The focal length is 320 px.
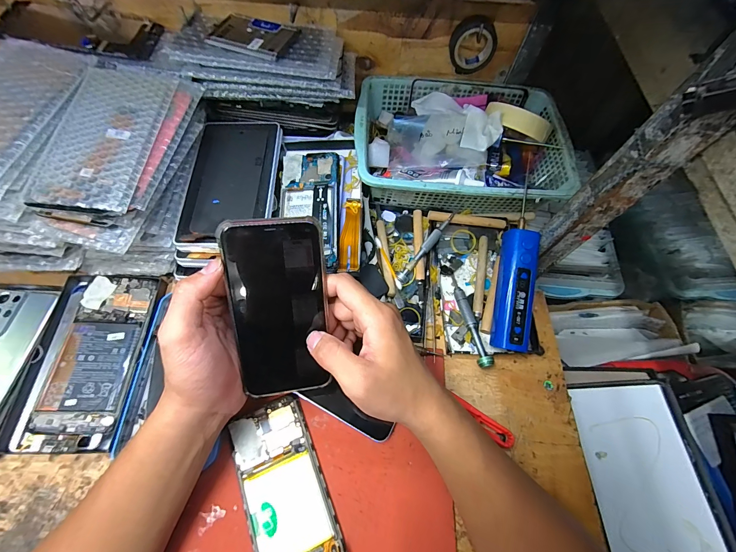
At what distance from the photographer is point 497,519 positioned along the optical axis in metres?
0.24

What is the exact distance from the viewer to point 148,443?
23.1cm

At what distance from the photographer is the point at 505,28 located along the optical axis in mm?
393

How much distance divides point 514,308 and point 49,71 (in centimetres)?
53.4

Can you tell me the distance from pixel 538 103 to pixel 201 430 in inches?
22.04

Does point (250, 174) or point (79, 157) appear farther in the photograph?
point (250, 174)

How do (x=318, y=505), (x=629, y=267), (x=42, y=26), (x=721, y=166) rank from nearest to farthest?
(x=721, y=166)
(x=318, y=505)
(x=42, y=26)
(x=629, y=267)

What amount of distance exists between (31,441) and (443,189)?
1.556 ft

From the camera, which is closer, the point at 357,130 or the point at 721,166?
the point at 721,166

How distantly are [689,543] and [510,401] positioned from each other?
181 mm

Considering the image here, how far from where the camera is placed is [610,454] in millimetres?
331

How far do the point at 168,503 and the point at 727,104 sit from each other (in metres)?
0.45

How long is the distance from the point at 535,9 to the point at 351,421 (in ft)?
1.66

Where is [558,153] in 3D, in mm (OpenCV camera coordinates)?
(251, -161, 421)

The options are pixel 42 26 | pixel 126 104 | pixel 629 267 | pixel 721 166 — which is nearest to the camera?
pixel 721 166

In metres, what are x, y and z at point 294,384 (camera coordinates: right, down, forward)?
(-0.064, 0.095, 0.281)

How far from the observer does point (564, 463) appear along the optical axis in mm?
318

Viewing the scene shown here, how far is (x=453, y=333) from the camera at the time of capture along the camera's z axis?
0.37 metres

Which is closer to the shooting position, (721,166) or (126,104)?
(721,166)

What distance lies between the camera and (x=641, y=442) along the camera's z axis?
32.6cm

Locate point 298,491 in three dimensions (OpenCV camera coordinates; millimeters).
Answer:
(-63, 195, 290)

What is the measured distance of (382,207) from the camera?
0.43m

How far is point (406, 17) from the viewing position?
1.263 feet
